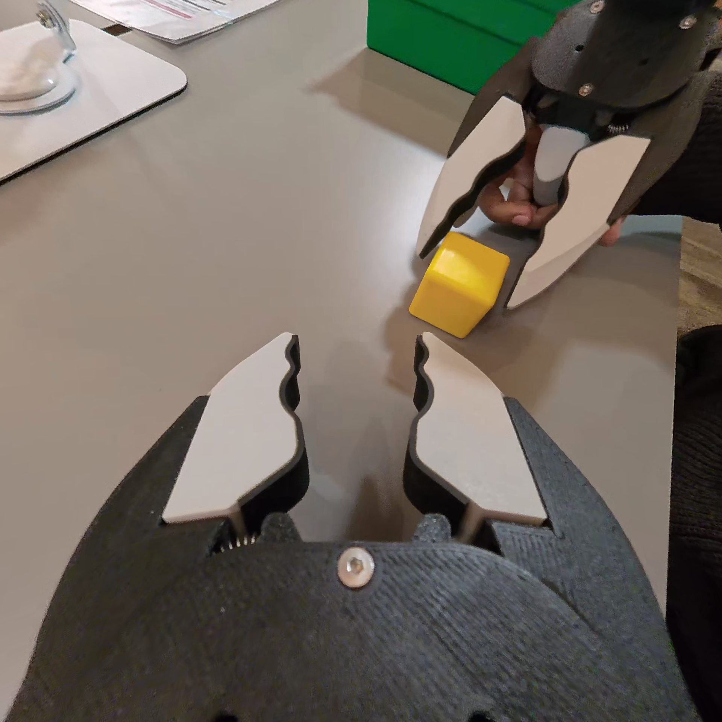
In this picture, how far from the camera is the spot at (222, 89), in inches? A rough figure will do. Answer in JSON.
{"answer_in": 11}

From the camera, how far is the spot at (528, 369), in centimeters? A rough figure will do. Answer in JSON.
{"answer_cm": 20}

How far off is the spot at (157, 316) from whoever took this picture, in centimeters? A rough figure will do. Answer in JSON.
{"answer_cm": 18}

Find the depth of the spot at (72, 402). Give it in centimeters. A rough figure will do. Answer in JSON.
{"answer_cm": 15}

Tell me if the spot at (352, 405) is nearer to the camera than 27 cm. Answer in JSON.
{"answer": true}

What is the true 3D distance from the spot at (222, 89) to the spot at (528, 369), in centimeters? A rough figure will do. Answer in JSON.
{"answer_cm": 37}

